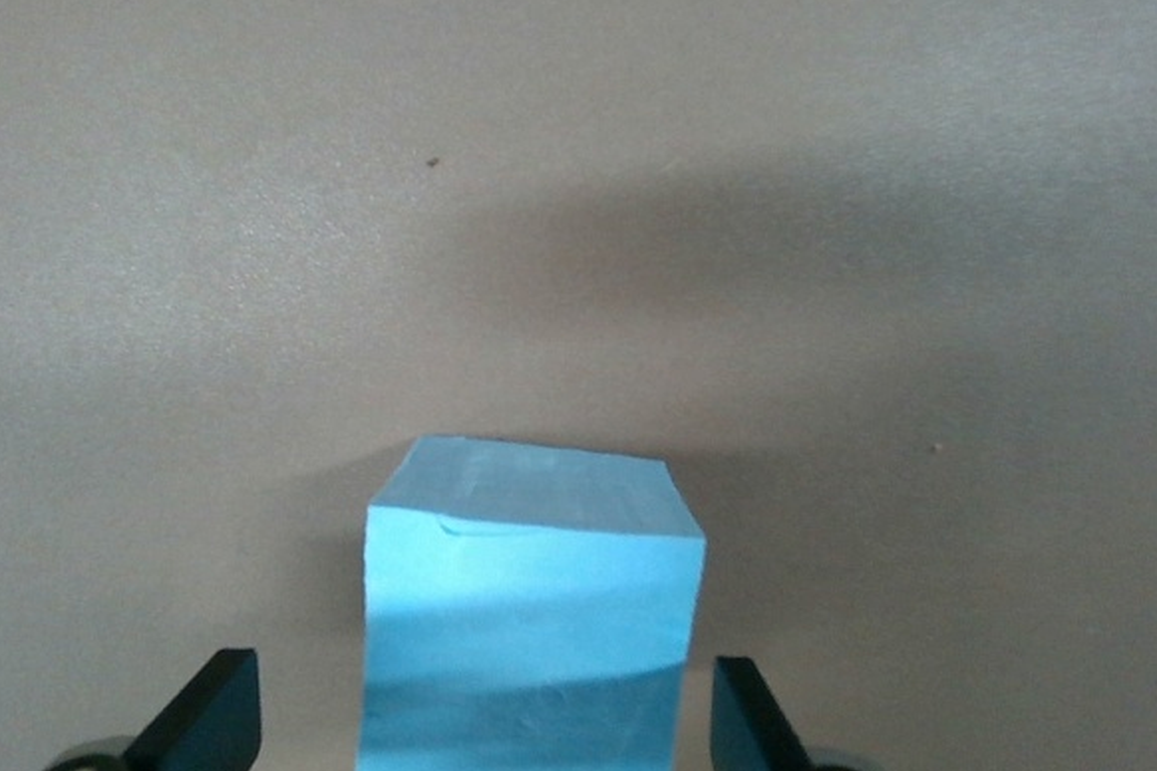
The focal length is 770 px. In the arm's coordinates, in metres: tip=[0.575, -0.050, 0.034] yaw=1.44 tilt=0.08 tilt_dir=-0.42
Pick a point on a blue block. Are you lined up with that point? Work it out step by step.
Blue block: at (523, 628)
Spot straight below the gripper: (486, 701)
Error right in the image ≈ 0.010 m
Error up in the image ≈ 0.031 m
Image right, in the arm's axes = (cos(yaw), sin(yaw)) = (cos(1.44), sin(1.44)) = (0.130, 0.991)
Image up, in the arm's axes = (-sin(yaw), cos(yaw)) = (-0.991, 0.130)
Move = error right × image right + error up × image up = 0.010 × (0.130, 0.991) + 0.031 × (-0.991, 0.130) = (-0.029, 0.014) m
Goal = tip + move = (0.575, -0.050) + (-0.029, 0.014) = (0.546, -0.036) m
Distance to move = √((-0.029)² + 0.014²) = 0.032 m
Lined up (within 0.02 m)? 0.032 ≥ 0.02, so no
